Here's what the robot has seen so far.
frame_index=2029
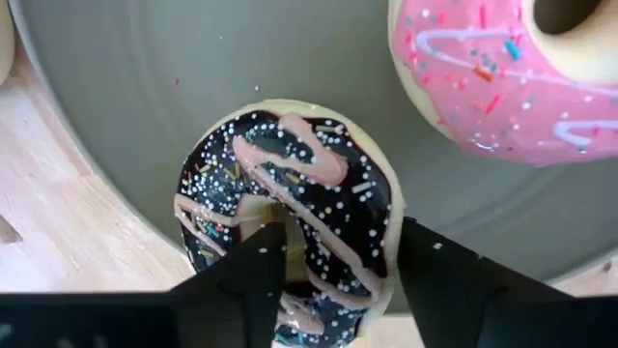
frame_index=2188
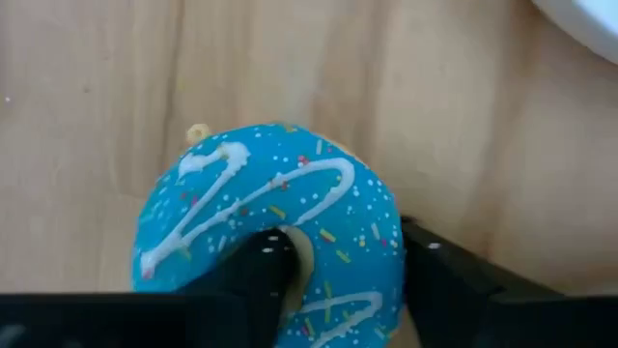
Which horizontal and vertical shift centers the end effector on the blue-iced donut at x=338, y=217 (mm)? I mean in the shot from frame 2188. The lateral and vertical move bringing the gripper in line with the blue-iced donut at x=338, y=217 is 3 mm left and 16 mm up.
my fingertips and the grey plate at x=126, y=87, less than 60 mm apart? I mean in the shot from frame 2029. No
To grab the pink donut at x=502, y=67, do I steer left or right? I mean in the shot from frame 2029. The pink donut at x=502, y=67 is positioned to the gripper's right.
